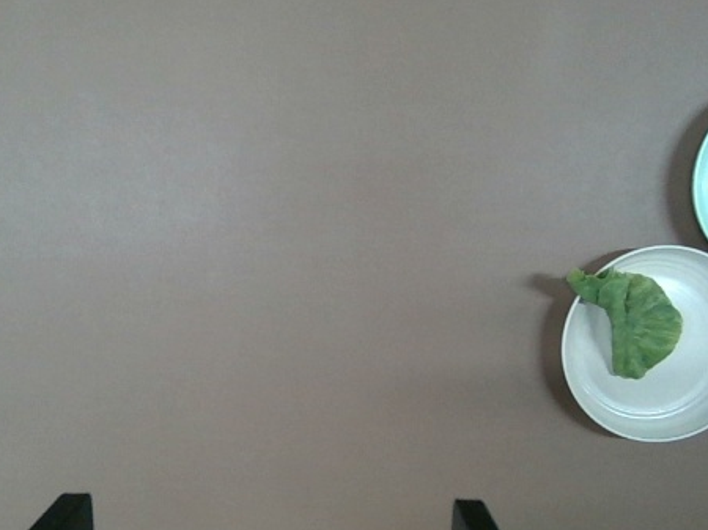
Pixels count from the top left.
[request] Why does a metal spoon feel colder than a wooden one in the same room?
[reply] Metal conducts heat away from your hand faster than wood does.
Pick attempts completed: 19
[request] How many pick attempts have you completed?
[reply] 19 pick attempts
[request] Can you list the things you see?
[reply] I see a green leaf that looks like lettuce, a white plate, part of a pale mint dish, and the tips of my gripper.
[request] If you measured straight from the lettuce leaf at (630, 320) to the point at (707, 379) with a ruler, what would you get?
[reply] 107 millimetres
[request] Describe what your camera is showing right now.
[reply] Most of the view is a plain, empty grey-brown surface. On the right, a leafy green piece rests on a white plate, with the edge of a pale mint dish above it. Two dark gripper tips show along the bottom edge.
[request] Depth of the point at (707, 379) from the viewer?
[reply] 639 millimetres
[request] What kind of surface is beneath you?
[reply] It is a plain, smooth-looking surface in a greyish brown colour.
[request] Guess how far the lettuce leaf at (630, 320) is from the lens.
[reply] 624 millimetres
